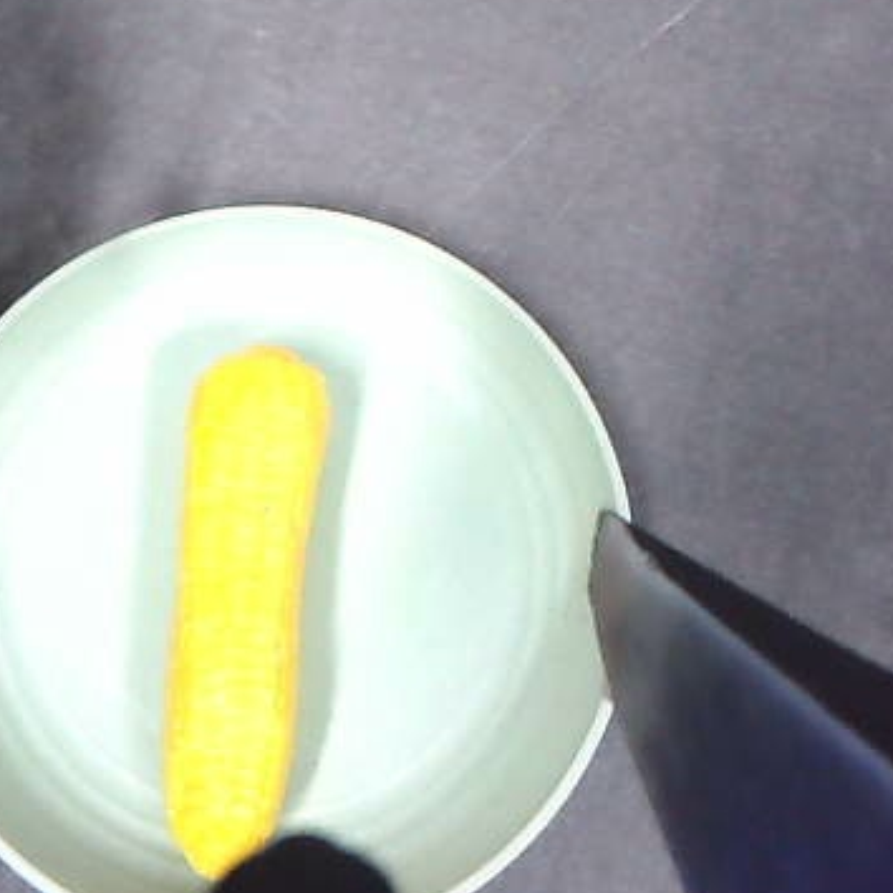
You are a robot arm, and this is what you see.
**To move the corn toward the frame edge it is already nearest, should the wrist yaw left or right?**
right

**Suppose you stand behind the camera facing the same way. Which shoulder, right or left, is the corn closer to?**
left

